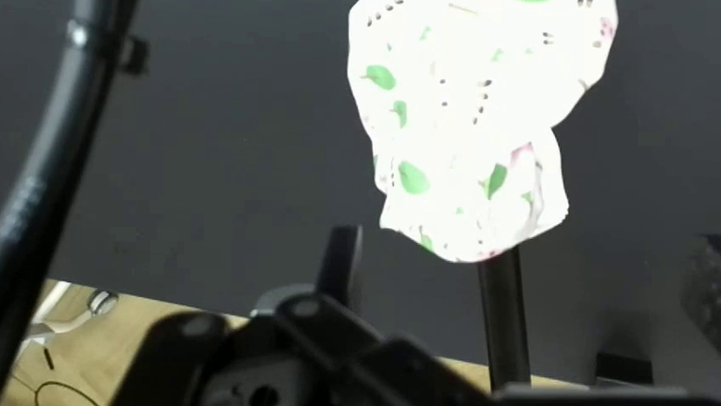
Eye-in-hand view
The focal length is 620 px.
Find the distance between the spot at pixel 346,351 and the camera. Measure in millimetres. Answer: It's about 102mm away.
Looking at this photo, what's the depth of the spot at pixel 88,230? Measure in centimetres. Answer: Approximately 69.2cm.
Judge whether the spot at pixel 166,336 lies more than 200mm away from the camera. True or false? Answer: False
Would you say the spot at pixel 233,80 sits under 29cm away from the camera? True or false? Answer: False
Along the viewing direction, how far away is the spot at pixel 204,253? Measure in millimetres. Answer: Looks like 643mm.
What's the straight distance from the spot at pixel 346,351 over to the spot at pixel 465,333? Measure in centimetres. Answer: Somewhere around 48.0cm.
